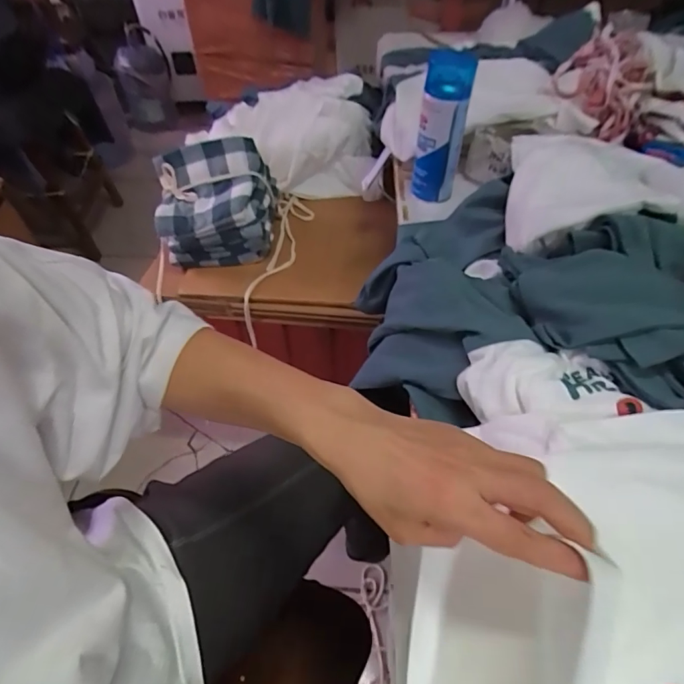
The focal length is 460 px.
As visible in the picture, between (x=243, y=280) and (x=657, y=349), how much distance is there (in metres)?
0.67

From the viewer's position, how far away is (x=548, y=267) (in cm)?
46.3

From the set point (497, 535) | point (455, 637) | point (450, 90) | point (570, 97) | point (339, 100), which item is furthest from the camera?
point (339, 100)

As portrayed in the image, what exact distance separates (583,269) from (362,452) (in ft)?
0.98

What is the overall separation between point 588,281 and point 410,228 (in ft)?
0.98

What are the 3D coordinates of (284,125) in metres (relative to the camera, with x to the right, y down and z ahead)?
(-0.130, -0.491, 1.039)

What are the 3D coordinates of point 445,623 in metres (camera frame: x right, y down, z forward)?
(0.071, 0.193, 0.314)

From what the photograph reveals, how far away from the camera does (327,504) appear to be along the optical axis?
0.51 metres

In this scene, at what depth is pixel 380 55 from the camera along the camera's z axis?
120.4cm

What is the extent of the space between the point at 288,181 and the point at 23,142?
1044 mm

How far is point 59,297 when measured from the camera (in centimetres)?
28.5

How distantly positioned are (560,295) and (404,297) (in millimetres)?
166

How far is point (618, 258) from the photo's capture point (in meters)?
0.43

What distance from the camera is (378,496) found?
0.886 feet

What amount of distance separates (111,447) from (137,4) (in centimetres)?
243.6

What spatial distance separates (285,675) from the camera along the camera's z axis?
0.46 metres

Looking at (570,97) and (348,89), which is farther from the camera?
(348,89)

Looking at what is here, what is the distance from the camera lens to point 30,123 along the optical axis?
1.40 meters

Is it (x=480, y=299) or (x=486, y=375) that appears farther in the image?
(x=480, y=299)

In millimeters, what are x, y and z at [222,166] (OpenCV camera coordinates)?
(-221, -326, 851)

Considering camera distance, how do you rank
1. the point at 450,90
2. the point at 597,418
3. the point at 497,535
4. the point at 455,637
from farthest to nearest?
the point at 450,90
the point at 597,418
the point at 455,637
the point at 497,535

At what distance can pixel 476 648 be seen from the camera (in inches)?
11.75

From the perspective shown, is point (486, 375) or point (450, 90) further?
point (450, 90)
